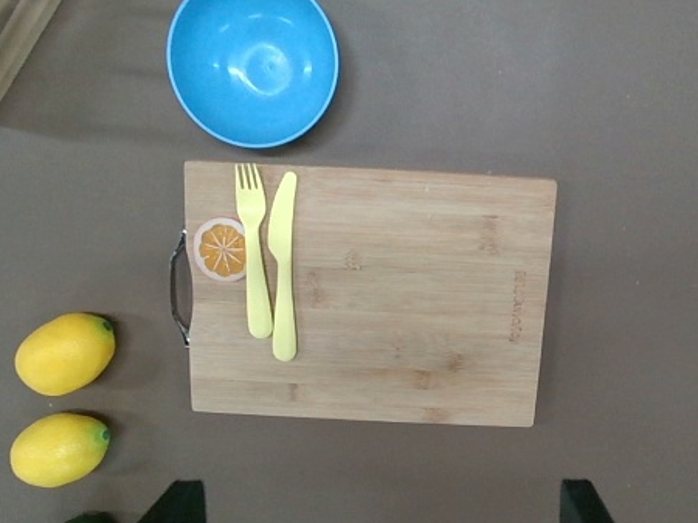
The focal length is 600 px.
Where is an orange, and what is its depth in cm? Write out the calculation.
Pixel: (219, 242)
Endpoints: (219, 218), (219, 280)
Span in pixels = 280 − 218 = 62 px
True span ≈ 5.6 cm
Depth = focal length × true span ÷ span in pixels = 600 × 5.6 ÷ 62 = 54.2 cm
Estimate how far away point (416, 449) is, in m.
0.598
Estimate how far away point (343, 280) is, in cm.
54.8
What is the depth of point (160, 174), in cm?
54.0
